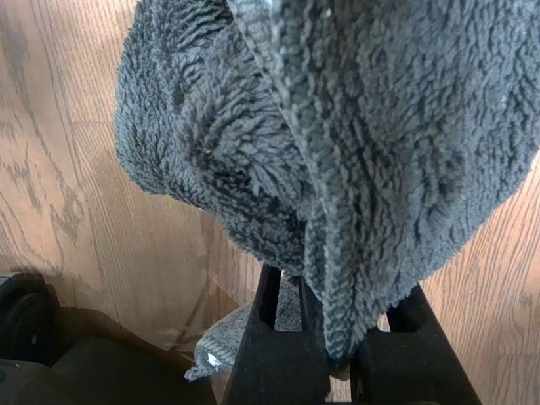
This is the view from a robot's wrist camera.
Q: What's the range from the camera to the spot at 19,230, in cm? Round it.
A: 51 centimeters
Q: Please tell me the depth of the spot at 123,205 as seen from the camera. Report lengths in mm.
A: 483 millimeters
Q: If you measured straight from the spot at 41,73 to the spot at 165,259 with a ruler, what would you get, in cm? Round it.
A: 23 centimeters
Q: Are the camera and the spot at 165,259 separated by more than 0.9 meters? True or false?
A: False
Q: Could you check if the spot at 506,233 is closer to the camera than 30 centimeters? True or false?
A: False
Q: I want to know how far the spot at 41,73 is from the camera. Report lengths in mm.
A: 432 millimeters
